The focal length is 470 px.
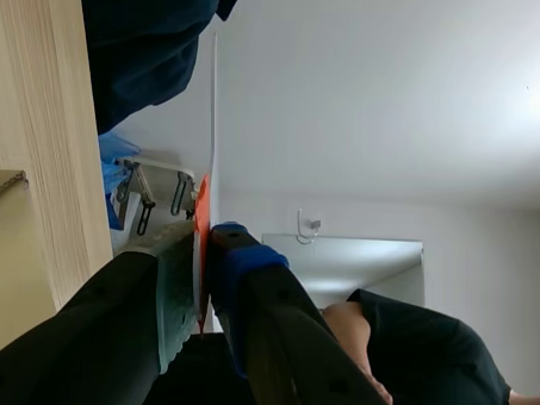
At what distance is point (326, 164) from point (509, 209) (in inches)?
41.36

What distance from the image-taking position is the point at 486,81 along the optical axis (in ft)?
4.867

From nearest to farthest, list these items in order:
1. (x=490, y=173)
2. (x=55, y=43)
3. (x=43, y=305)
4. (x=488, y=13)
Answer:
1. (x=43, y=305)
2. (x=55, y=43)
3. (x=488, y=13)
4. (x=490, y=173)

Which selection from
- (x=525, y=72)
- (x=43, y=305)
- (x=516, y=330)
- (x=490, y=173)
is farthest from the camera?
(x=516, y=330)

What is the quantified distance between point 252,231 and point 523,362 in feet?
4.942

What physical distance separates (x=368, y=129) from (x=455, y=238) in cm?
99.0

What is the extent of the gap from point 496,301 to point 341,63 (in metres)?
1.596

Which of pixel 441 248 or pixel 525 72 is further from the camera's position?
pixel 441 248

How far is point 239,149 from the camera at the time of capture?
2.016 m

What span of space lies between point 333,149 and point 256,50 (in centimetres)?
67.3

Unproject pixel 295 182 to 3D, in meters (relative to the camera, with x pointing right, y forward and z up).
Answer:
(0.121, 2.330, 0.095)

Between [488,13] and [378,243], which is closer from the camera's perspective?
[488,13]

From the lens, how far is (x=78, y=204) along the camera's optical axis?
0.449 m

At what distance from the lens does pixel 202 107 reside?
66.37 inches

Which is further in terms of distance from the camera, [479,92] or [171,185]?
[171,185]

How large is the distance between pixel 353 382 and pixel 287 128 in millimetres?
1787

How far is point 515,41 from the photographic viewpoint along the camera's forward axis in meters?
1.312

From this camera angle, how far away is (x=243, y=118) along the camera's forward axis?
177.2 cm

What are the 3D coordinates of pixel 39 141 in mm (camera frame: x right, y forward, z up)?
(-185, 368, 49)

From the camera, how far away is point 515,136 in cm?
176.8

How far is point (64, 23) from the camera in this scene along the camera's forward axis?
405 mm

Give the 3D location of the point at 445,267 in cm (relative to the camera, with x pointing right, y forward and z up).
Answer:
(90.0, 241.7, -33.6)

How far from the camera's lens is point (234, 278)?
0.102 m
